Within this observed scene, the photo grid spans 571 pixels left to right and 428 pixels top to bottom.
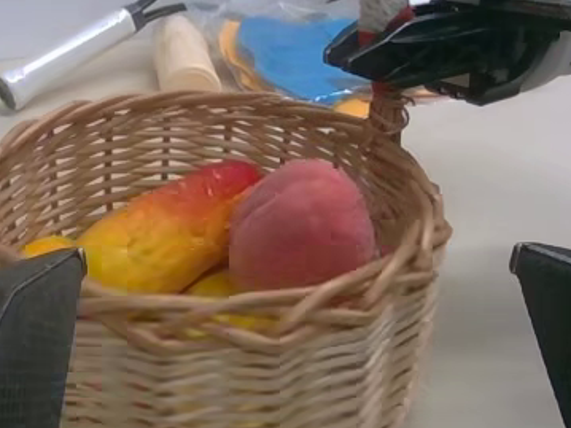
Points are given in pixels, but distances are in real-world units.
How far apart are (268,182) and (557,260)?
7.30 inches

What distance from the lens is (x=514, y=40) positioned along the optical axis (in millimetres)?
292

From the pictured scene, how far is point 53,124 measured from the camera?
307mm

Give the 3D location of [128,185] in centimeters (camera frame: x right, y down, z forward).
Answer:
(-8.8, -1.6, 34.5)

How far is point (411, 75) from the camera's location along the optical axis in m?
0.287

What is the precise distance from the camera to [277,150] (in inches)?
13.97

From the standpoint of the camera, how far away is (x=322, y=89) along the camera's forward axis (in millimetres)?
598

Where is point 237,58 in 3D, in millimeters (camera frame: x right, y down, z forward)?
(-48, -155, 627)

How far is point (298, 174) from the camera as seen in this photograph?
0.265m

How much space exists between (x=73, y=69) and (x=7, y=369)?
0.579m

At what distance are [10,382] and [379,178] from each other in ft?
0.824

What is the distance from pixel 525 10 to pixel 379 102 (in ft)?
0.242

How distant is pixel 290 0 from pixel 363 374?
64.8cm

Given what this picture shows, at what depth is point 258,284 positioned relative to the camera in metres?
0.263

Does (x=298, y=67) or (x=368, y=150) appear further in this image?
(x=298, y=67)

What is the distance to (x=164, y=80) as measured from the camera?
601mm

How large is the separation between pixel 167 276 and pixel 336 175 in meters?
0.083

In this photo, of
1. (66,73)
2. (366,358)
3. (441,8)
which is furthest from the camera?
(66,73)

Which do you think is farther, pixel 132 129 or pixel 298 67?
pixel 298 67

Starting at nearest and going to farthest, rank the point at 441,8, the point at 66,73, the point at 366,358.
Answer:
the point at 366,358 → the point at 441,8 → the point at 66,73

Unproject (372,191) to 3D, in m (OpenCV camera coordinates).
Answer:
(0.042, -0.011, 0.310)

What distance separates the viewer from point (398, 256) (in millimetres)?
223

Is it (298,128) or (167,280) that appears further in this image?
(298,128)
